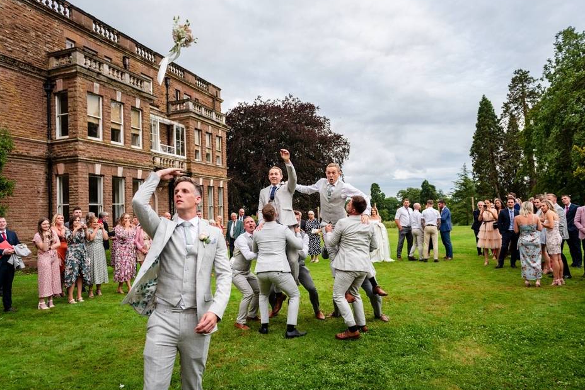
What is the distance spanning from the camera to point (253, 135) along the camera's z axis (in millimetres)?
37424

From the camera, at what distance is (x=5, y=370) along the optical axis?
5406 millimetres

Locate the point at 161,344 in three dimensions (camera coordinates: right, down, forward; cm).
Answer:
(-104, 120, 319)

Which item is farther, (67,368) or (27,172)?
(27,172)

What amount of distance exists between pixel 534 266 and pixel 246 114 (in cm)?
3168

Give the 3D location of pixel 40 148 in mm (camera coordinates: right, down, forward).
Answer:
(-11602, -2145, 18339)

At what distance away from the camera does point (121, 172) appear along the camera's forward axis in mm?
20801

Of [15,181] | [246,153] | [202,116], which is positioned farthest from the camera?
[246,153]

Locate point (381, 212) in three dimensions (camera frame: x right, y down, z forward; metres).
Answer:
(15.53, 2.96, 69.32)

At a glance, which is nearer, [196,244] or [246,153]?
[196,244]

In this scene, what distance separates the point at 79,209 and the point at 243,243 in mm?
5478

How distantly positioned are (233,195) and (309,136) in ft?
29.3

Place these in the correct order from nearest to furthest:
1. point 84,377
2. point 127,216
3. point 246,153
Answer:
point 84,377 < point 127,216 < point 246,153

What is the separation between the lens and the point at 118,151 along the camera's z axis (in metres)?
20.7

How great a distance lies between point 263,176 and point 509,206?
81.0 ft

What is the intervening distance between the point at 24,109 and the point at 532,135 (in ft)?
118

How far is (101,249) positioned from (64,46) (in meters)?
14.4

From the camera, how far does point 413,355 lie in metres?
5.57

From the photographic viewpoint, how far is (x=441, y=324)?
705 cm

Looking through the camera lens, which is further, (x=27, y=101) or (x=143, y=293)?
(x=27, y=101)

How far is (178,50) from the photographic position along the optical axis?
16.0 ft

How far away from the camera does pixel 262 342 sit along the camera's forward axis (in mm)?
6399

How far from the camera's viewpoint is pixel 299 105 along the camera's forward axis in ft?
130
